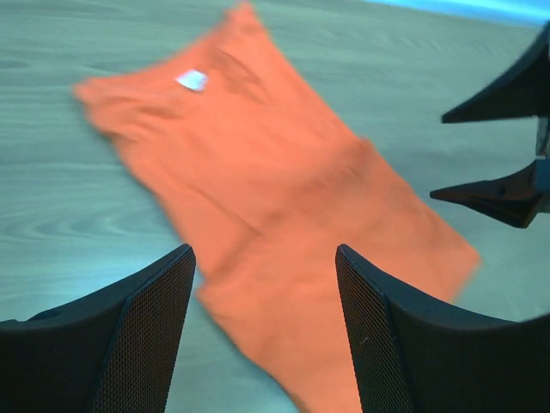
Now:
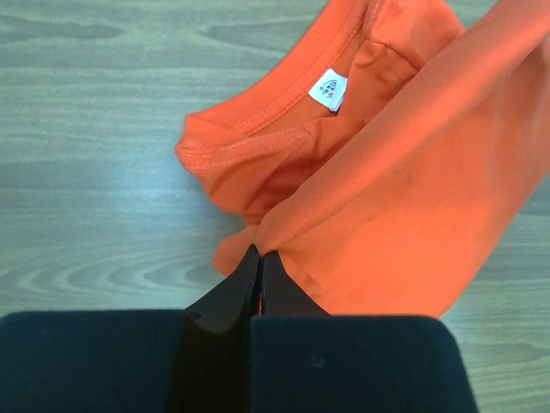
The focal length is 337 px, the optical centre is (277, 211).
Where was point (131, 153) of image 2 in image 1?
[21, 138]
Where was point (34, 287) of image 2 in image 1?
out of view
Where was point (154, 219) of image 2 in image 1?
[37, 184]
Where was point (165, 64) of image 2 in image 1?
[51, 82]
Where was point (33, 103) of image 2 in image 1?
out of view
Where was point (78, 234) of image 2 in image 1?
out of view
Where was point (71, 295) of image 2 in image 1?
out of view
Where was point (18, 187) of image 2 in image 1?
out of view
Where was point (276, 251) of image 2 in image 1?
on the gripper
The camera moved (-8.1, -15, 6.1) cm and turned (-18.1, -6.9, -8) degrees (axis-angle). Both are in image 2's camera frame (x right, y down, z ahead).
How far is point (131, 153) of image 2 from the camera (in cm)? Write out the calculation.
Same point in image 1: (21, 138)
Lens distortion: small
Corrected for the turn = (21, 138) rotated by (18.1, 6.9, 8) degrees = (70, -10)
Shift in y = -10 - 153 = -163 px
Pixels from centre = -10 - 211 = -221 px
Depth = (focal length × move down - pixels from centre × move ahead) / shift = (337 × (-15) - (-221) × 6.1) / (-163) = (-5055 - (-1348.1)) / (-163) = -3706.9 / (-163) = 22.7 cm
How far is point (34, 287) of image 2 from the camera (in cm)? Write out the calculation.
Same point in image 1: out of view, so can't triangulate
Depth by eye ≈ 22.1 cm
